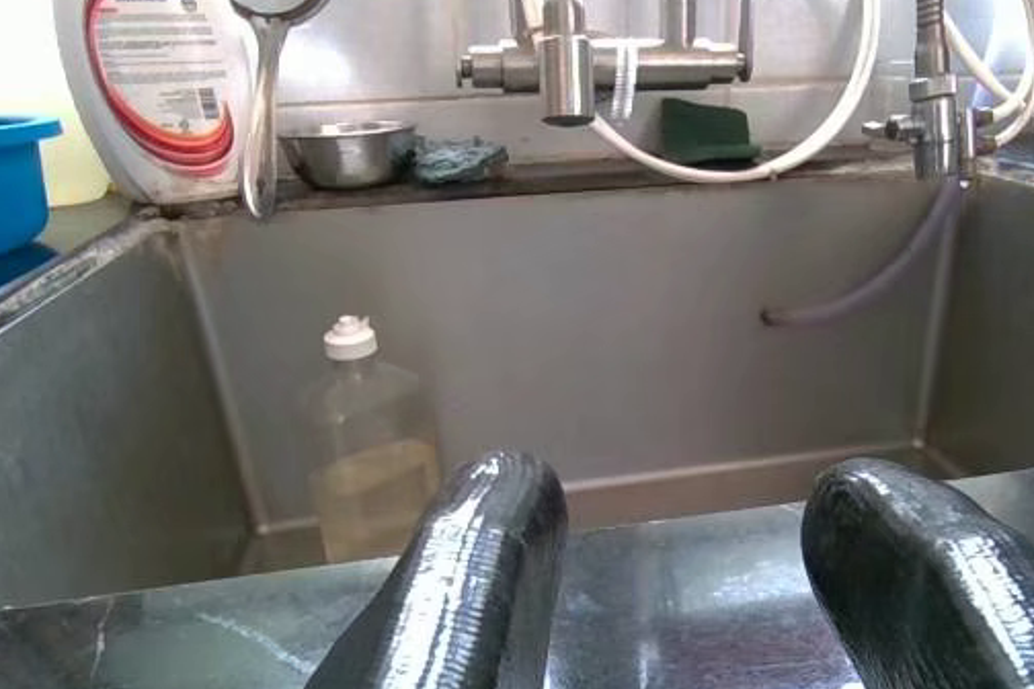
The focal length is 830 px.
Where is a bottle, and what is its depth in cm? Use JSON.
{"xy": [374, 484], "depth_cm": 50.4}
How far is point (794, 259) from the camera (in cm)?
58.0
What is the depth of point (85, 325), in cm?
36.5
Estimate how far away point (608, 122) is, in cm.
53.7
